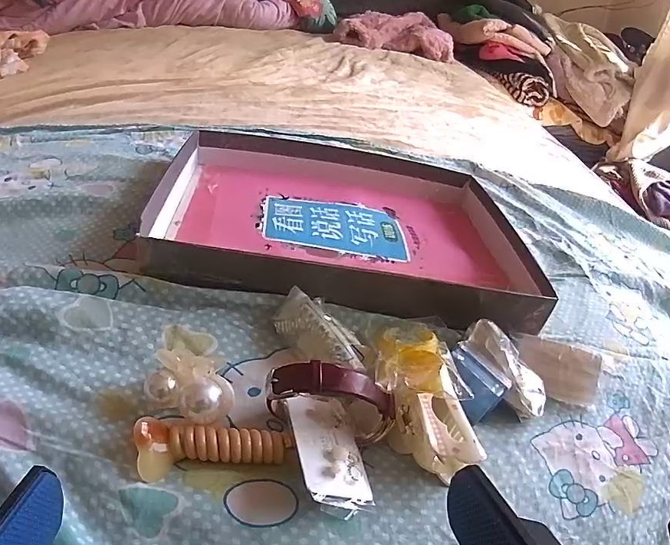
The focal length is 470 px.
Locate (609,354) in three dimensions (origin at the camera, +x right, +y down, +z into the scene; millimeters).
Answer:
(241, 59, 356)

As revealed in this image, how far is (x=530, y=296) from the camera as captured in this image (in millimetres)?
320

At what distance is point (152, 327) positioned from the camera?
263 mm

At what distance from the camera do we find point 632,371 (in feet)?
1.153

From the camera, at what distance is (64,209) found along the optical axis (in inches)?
13.72

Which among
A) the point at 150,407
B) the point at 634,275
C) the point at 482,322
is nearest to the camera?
the point at 150,407

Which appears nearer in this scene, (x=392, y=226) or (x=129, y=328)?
(x=129, y=328)

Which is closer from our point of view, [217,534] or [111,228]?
[217,534]

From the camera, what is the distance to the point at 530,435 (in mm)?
276

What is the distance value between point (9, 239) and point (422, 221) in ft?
1.228

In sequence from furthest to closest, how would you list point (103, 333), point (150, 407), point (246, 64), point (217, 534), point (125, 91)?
point (246, 64) > point (125, 91) > point (103, 333) > point (150, 407) > point (217, 534)

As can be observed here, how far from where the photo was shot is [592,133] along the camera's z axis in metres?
1.655

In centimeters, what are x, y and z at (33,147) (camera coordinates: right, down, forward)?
(-33.2, -15.6, 44.7)

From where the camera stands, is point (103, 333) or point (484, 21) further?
point (484, 21)

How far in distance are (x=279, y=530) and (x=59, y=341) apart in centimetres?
16.5

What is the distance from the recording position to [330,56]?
117.5 cm

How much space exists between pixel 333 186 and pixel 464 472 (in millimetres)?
401

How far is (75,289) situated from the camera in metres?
0.270

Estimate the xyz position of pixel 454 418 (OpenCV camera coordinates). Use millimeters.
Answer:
(67, 77, 246)

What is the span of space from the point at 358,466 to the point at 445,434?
51 mm

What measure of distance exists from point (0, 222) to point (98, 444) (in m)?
0.246

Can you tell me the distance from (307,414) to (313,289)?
0.091 m

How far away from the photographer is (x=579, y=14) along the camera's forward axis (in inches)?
77.26
